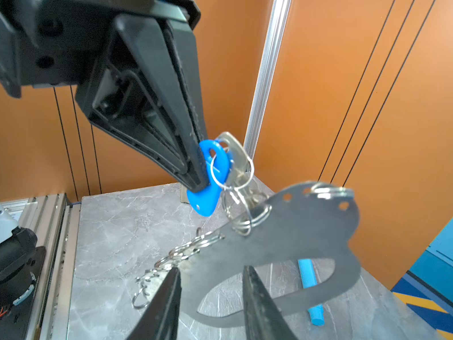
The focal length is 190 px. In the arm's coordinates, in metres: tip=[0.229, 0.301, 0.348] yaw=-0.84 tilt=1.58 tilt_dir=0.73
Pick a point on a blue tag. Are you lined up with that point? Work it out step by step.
Blue tag: pixel (203, 200)
Spot straight below the gripper: below the image
Error right in the image ~ -0.005 m
Error up in the image ~ 0.036 m
Image right, in the arm's axes = (cos(yaw), sin(yaw)) = (cos(-0.84), sin(-0.84)) = (0.667, -0.745)
Image up, in the arm's axes = (-sin(yaw), cos(yaw)) = (0.745, 0.667)
Move = error right * image right + error up * image up = -0.005 * (0.667, -0.745) + 0.036 * (0.745, 0.667) = (0.023, 0.028) m
New position = tip + move = (0.229, 0.301) + (0.023, 0.028) = (0.252, 0.329) m
Length of the move = sqrt(0.023**2 + 0.028**2) = 0.036 m
Lined up (within 0.02 m)? 0.036 >= 0.02, so no
